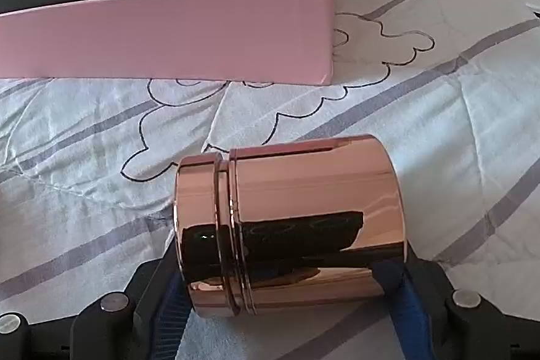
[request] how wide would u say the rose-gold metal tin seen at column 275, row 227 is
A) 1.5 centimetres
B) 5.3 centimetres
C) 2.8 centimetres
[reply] B) 5.3 centimetres
